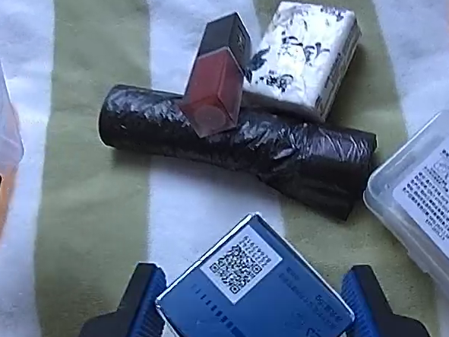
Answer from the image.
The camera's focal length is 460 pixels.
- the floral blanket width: can't see any floral blanket
- square-section lip gloss tube position in the image: (220, 78)
- the soft white tissue pack aperture needed: 50 mm
